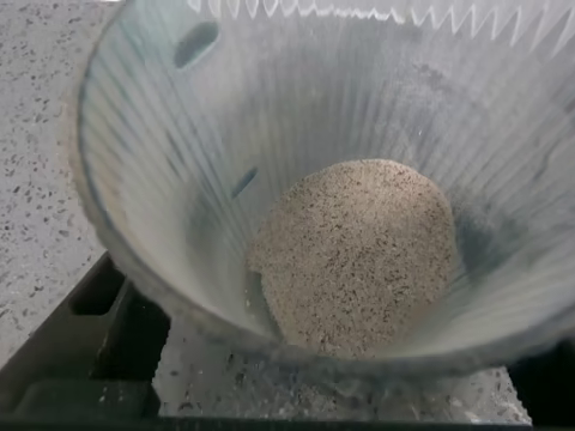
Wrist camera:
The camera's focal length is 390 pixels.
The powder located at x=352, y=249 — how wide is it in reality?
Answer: 8.4 centimetres
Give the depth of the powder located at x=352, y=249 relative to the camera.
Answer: It's about 15.3 centimetres away.
